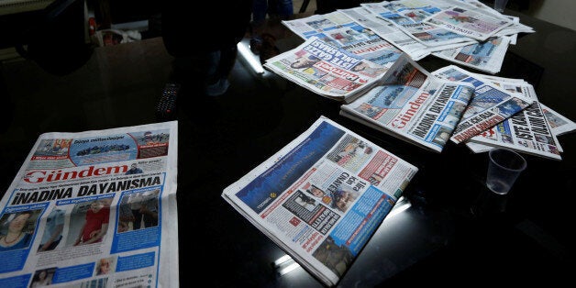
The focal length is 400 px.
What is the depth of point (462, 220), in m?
0.821
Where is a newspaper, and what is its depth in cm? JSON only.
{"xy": [413, 105], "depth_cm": 110.3}
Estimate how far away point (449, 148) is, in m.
1.000
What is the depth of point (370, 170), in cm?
90.3
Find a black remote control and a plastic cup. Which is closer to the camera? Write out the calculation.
Black remote control: at (168, 102), depth ≈ 104.8 cm
Plastic cup: at (504, 170), depth ≈ 87.1 cm
Depths: 87.1 < 104.8
Closer: plastic cup
